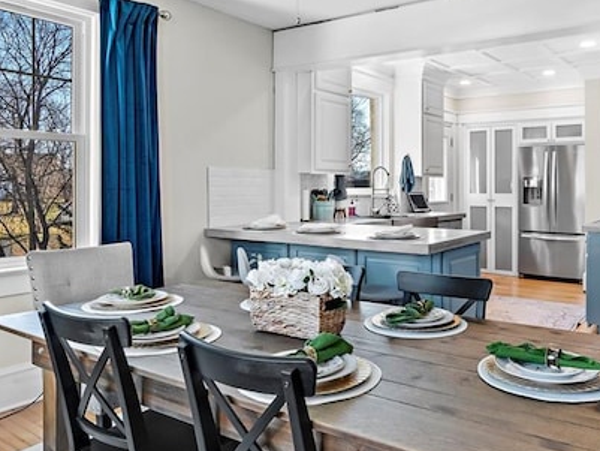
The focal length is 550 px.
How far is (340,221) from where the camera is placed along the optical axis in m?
5.42

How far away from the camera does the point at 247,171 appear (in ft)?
15.2

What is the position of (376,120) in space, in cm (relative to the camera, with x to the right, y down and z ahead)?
(92, -125, 651)

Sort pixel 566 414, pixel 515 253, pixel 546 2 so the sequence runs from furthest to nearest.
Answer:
pixel 515 253
pixel 546 2
pixel 566 414

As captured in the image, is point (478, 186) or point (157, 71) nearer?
point (157, 71)

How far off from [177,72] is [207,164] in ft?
2.29

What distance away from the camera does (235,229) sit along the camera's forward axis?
4.26 meters

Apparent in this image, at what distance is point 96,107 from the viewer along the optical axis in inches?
141

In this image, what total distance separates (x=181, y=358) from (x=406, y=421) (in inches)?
20.7

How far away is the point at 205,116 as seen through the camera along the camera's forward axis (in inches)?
168

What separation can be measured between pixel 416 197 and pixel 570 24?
122 inches

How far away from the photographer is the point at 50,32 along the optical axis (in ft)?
11.4

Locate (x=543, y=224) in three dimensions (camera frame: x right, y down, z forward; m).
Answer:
(3.22, -0.02, 7.01)

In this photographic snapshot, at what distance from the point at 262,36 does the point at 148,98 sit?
139 centimetres

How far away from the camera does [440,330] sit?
180 cm

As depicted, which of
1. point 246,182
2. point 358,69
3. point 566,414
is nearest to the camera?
point 566,414

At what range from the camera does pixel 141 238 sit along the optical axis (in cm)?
372

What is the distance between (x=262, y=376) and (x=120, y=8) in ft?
10.2

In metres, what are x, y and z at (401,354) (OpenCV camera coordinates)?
(0.30, 0.37, 1.58)

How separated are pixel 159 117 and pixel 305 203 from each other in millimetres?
1649

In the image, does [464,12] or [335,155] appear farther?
[335,155]

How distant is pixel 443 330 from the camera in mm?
1797

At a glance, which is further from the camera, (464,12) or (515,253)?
(515,253)
